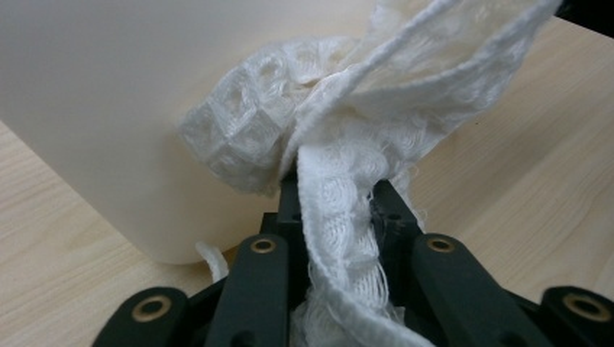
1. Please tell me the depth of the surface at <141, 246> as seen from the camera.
14.8 centimeters.
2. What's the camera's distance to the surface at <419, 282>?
6.7 centimeters.
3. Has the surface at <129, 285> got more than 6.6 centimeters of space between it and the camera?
Yes.
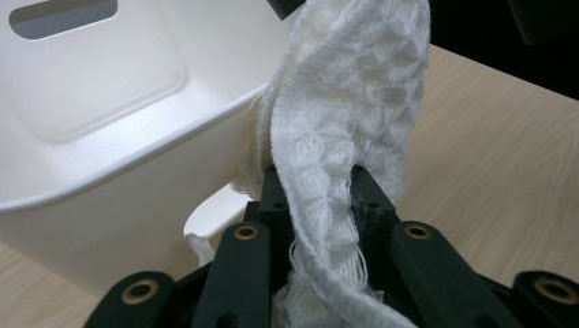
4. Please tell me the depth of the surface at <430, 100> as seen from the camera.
33.4 centimeters.
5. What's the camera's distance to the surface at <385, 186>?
13.4 centimeters.
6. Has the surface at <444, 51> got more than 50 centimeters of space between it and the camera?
No.
